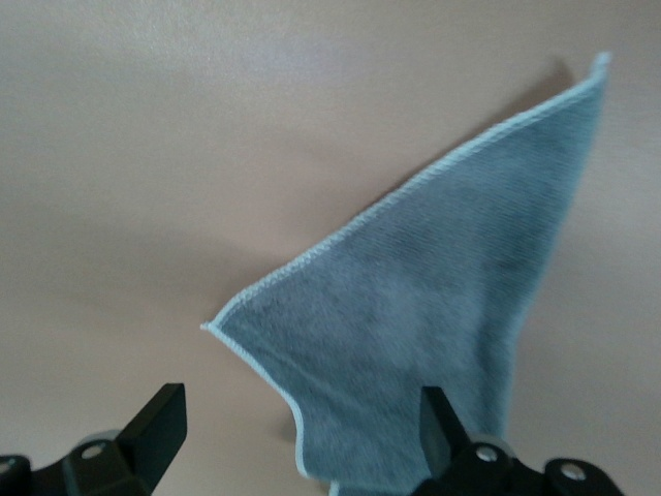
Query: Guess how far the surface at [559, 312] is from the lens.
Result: 21.3 cm
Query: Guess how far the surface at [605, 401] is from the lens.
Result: 22.7 cm
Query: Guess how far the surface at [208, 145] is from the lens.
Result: 19.6 cm
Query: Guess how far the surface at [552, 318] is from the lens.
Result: 21.4 cm
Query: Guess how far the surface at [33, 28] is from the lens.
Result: 18.4 cm
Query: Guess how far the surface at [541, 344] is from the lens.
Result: 21.9 cm
